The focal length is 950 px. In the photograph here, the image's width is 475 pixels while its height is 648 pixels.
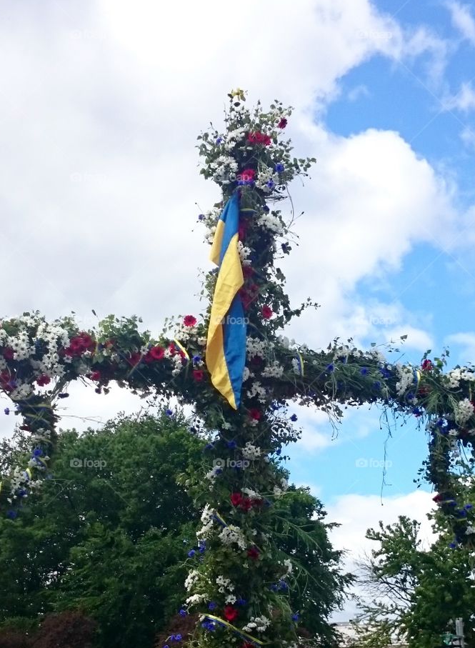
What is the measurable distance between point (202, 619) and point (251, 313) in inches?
123

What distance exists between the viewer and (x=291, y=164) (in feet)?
34.4

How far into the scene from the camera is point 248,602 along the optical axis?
9.47m

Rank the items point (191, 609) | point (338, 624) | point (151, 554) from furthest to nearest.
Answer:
point (338, 624) → point (151, 554) → point (191, 609)

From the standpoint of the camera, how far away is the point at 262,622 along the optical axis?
934 cm

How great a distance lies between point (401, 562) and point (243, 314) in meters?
13.2

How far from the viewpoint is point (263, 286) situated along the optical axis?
10208 millimetres

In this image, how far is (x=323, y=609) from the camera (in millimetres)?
26563

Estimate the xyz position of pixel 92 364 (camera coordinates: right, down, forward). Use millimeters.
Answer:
(-1527, 421, 9991)

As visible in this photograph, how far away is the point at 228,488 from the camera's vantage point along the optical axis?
31.9 feet

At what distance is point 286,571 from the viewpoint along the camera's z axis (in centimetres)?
983

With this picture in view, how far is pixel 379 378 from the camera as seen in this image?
414 inches

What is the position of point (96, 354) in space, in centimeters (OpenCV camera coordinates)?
(-149, 32, 996)

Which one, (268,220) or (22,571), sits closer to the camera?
(268,220)

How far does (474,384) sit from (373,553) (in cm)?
1269

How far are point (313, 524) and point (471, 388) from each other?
16.0 metres

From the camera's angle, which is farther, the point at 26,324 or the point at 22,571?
the point at 22,571

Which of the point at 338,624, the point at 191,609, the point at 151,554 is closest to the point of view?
the point at 191,609

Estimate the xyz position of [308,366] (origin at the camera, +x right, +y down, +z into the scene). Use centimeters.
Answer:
(76, 45, 1025)

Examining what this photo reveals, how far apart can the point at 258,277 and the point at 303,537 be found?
7577 millimetres

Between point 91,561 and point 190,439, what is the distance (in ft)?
13.0

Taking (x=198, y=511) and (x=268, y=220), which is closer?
(x=268, y=220)

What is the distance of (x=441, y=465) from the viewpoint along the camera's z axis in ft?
35.6
